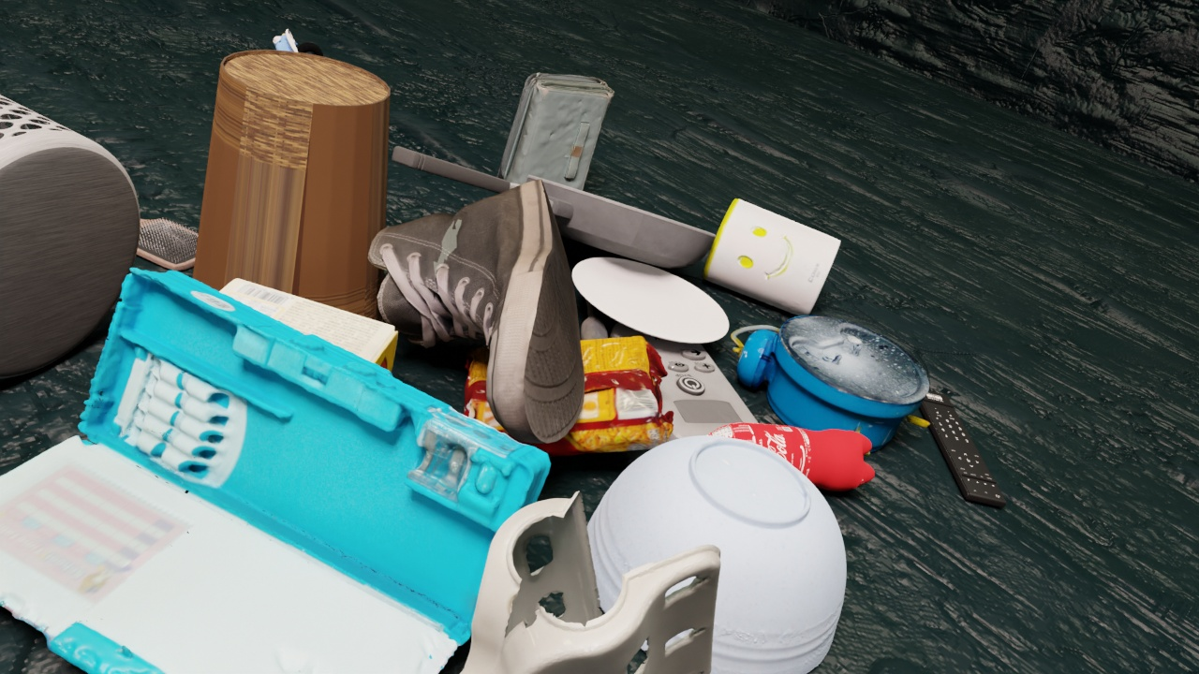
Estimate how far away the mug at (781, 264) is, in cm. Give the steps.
Edge pixels: (715, 235), (826, 280)
True span ≈ 11.3 cm
Span in pixels = √((826 − 715)² + (280 − 235)²) = 120 px
Focal length ≈ 860 px
Depth = focal length × true span / span in pixels = 860 × 11.3 / 120 = 81.0 cm
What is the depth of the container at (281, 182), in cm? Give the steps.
Edge pixels: (313, 56), (286, 292)
True span ≈ 15.9 cm
Span in pixels = √((313 − 286)² + (292 − 56)²) = 238 px
Depth = focal length × true span / span in pixels = 860 × 15.9 / 238 = 57.5 cm
